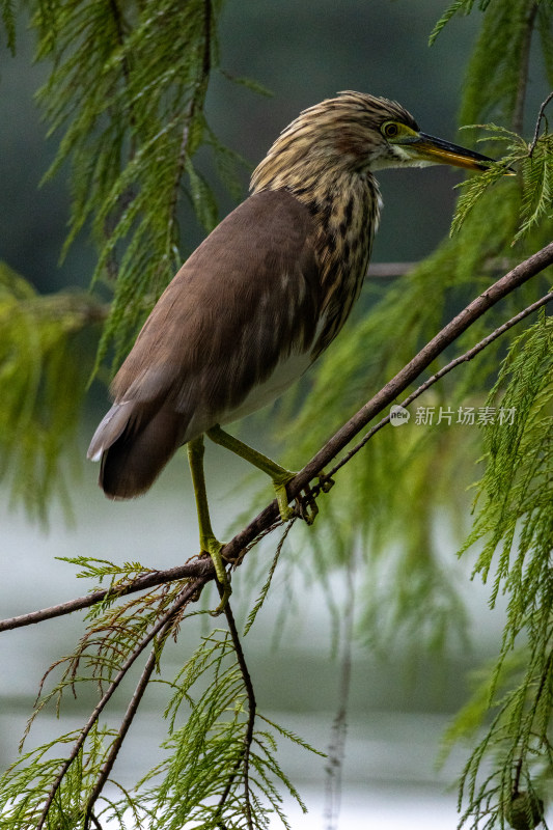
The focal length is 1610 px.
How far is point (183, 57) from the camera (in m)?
1.208
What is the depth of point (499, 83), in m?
1.298
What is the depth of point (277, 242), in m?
1.094
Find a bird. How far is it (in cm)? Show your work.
Location: (258, 295)
Edges: (121, 498), (395, 104)
Size in the image = √((395 − 121)² + (498 − 104)²) = 480 px
Actual size ≈ 32.5 cm
Distance from the camera = focal length × actual size / size in the image = 1610 × 32.5 / 480 = 109.0 cm
